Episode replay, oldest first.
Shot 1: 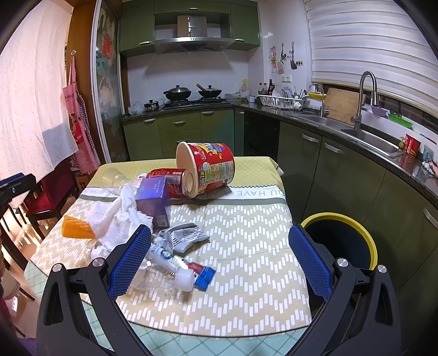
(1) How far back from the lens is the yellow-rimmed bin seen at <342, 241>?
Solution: Estimated at 38.3 cm.
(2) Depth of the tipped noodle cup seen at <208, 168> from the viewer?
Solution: The camera is 34.4 cm from the tipped noodle cup seen at <208, 168>.
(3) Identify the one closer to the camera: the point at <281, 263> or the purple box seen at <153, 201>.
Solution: Going with the point at <281, 263>.
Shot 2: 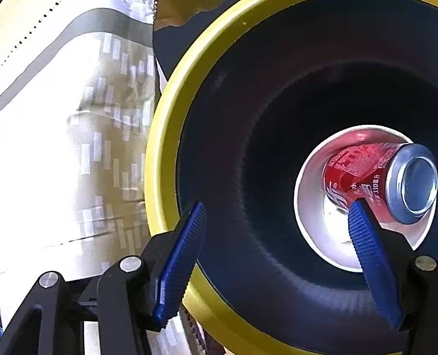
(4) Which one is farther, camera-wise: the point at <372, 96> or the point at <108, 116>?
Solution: That would be the point at <372, 96>.
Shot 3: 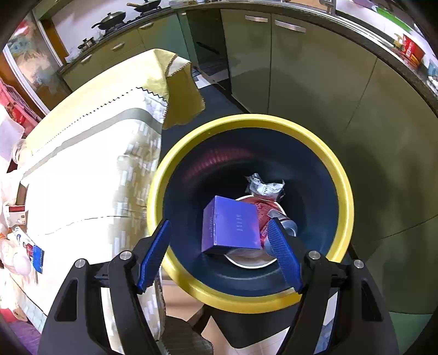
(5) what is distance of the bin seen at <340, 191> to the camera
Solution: Roughly 15.8 cm.
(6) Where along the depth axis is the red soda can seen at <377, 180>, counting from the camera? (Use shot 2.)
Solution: That's 19.4 cm.
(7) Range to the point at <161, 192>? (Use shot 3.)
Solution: Around 18.7 cm.
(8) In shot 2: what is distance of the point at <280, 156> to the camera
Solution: About 24.0 cm from the camera.
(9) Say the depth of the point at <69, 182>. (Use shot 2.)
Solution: Depth: 14.1 cm.
